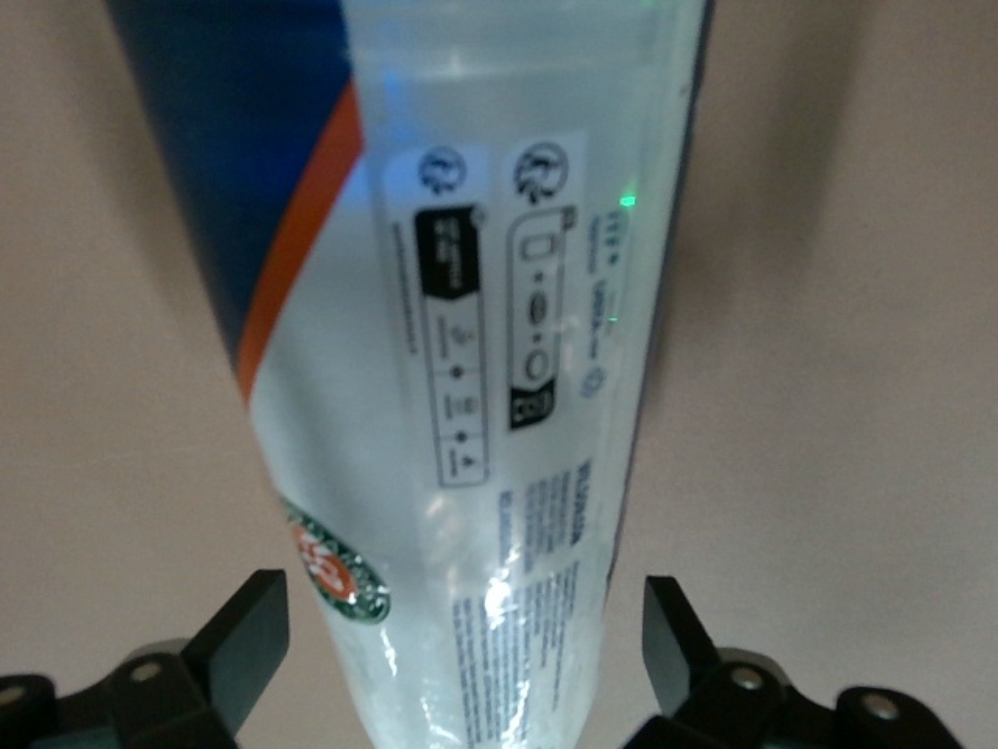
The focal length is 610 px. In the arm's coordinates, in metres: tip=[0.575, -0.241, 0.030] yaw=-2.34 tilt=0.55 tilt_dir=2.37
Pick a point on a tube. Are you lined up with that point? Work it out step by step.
Tube: at (428, 188)
Where the gripper would land: (471, 497)
Offset right in the picture ≈ 0.004 m
Offset up in the picture ≈ 0.128 m
Picture right, in the arm's axes = (cos(yaw), sin(yaw)) = (cos(-2.34), sin(-2.34)) = (-0.696, -0.718)
Picture up, in the arm's axes = (-sin(yaw), cos(yaw)) = (0.718, -0.696)
Move = offset right * picture right + offset up * picture up = 0.004 * (-0.696, -0.718) + 0.128 * (0.718, -0.696) = (0.089, -0.092) m
Target = tip + move = (0.575, -0.241) + (0.089, -0.092) = (0.664, -0.333) m
Length of the move = sqrt(0.089^2 + (-0.092)^2) = 0.128 m
Lined up (within 0.02 m)? 0.128 >= 0.02, so no
